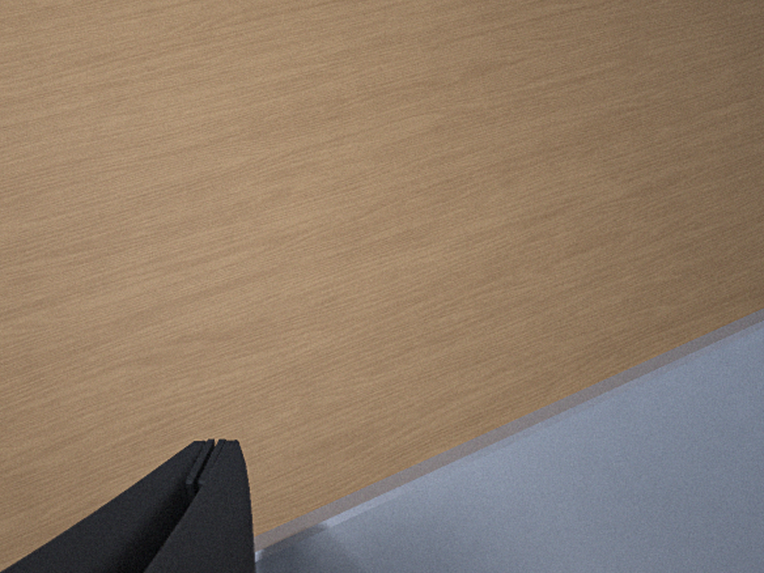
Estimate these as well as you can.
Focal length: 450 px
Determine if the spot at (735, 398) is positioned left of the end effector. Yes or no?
no

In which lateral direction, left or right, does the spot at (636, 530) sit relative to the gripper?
right

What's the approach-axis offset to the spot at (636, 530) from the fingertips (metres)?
0.010 m

